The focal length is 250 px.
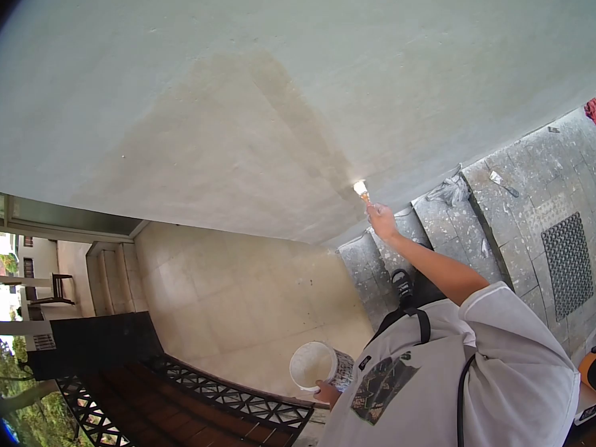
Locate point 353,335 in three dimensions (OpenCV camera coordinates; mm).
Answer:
(441, 929, 1849)

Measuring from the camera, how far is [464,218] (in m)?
1.130

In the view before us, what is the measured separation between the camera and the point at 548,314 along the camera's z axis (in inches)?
29.08

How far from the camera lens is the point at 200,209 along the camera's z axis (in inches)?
18.86

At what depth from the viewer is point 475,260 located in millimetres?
1084

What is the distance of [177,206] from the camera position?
0.430 metres

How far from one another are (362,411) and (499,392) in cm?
19.8

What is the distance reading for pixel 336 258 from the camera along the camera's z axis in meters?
1.891

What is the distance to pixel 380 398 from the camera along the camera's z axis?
0.856 ft

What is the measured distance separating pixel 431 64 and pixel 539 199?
1.247 m

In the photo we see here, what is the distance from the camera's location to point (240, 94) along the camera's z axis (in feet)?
0.840

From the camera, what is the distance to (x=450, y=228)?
1168 millimetres

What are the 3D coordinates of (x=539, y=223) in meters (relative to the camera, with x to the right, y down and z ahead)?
(1.268, -0.002, 0.827)

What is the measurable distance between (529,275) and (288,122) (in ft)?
4.570

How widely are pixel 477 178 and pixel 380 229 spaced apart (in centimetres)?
89.4

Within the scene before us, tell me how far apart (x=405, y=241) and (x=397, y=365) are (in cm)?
26.6

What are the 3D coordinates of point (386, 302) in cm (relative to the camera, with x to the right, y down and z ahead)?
(61.1, 55.8, 158.5)
